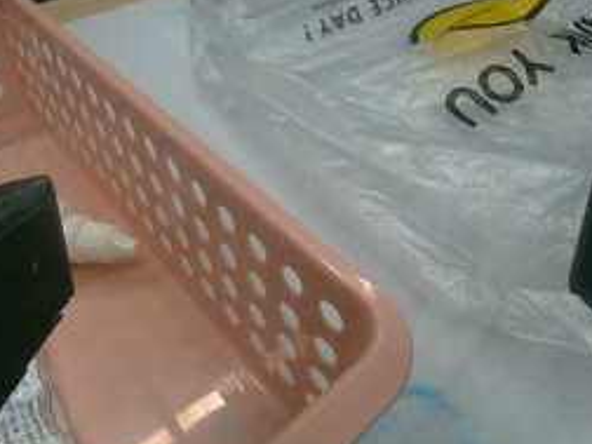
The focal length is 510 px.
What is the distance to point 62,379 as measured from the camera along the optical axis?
0.610ft

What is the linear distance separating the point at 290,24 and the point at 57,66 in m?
0.20

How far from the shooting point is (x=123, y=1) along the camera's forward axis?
0.46 meters

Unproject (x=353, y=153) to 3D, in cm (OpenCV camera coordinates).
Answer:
(3.2, -3.8, 28.5)

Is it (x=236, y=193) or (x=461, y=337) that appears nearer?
(x=236, y=193)

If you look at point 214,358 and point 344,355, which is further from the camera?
point 214,358

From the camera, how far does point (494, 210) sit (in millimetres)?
254

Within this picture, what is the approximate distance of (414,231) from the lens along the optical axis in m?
0.24

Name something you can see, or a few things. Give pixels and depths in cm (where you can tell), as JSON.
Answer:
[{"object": "crumpled clear plastic bag", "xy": [501, 95]}, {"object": "pink perforated basket", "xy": [348, 332], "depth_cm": 12.4}, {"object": "small white bottle", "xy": [95, 238], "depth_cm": 20.6}, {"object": "faint blue ring", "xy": [419, 438]}]

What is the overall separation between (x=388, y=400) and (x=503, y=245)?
6.42 inches

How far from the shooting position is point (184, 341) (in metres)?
0.20

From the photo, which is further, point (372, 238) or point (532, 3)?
point (532, 3)

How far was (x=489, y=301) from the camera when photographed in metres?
0.21

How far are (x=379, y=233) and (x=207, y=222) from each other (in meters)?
0.10

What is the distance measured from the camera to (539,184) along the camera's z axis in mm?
268

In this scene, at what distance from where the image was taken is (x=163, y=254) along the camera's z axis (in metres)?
0.22

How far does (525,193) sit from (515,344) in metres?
0.09

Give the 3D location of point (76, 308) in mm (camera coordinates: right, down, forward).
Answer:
(-89, 35, 206)
